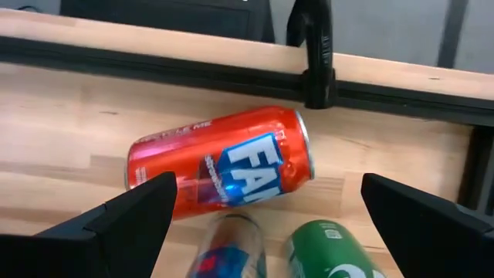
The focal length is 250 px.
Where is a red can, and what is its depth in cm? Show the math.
Location: (225, 165)
Opposite edges: (207, 121), (228, 207)
Size in pixels = √((228 − 207)² + (207 − 121)²) = 89 px
Actual size ≈ 5.5 cm
Depth = focal length × actual size ÷ size in pixels = 250 × 5.5 ÷ 89 = 15.4 cm
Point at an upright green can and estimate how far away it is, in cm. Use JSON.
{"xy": [332, 251], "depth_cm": 16.9}
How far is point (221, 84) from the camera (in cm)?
20.2
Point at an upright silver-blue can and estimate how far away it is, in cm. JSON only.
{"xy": [228, 247], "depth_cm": 16.2}
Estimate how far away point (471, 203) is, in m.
0.209
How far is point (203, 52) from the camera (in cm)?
20.3
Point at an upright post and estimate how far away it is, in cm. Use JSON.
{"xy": [316, 54], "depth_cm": 17.3}
